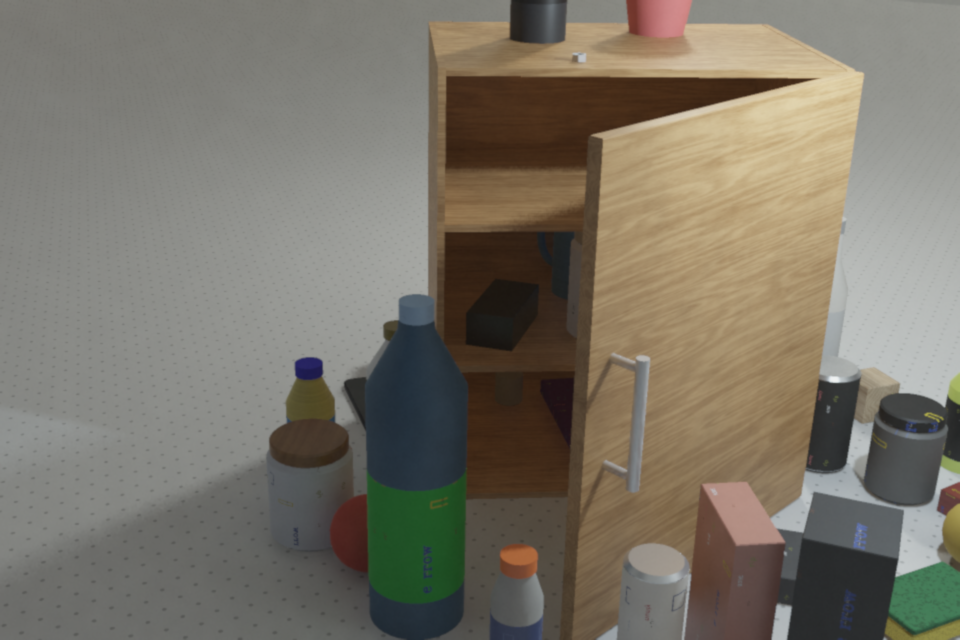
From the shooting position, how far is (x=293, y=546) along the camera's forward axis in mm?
1160

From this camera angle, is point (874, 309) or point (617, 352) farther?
point (874, 309)

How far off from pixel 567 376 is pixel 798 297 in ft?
1.455

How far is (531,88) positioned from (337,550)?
590mm

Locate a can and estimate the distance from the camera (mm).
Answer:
(833,415), 1297 mm

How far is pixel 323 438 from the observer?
115.4cm

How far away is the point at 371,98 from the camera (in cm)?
311.2

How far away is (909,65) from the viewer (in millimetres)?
3721

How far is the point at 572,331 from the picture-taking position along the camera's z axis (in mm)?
1263

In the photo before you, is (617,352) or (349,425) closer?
(617,352)

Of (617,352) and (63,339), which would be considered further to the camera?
(63,339)

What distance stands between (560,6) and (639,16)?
4.16 inches

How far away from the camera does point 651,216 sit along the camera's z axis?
3.003 feet

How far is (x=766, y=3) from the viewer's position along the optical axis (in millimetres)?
5016

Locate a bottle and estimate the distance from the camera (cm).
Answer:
[416,479], 97.9 cm

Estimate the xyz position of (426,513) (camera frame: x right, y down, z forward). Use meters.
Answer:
(-0.046, 0.165, 0.993)

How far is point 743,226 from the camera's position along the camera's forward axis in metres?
1.021

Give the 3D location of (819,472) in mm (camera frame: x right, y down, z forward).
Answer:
(388, 174, 1329)

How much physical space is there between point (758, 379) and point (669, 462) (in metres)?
0.144
